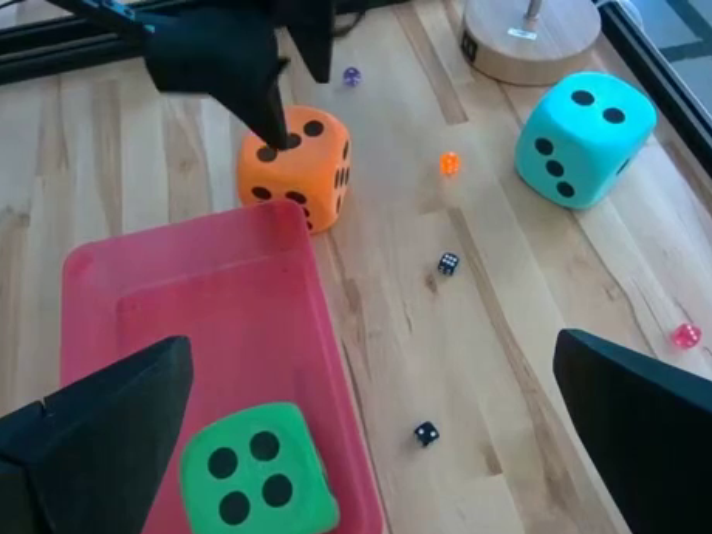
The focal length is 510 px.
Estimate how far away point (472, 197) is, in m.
0.461
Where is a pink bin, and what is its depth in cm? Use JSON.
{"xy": [208, 279], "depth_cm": 43.9}
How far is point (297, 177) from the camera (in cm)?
38.8
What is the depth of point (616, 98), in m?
0.401
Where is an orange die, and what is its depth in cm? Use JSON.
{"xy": [301, 175], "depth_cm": 38.8}
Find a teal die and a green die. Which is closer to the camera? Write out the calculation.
Teal die: pixel (593, 118), depth ≈ 39.4 cm
Green die: pixel (259, 502), depth ≈ 27.8 cm
Comparison: 27.8 < 39.4
Closer: green die
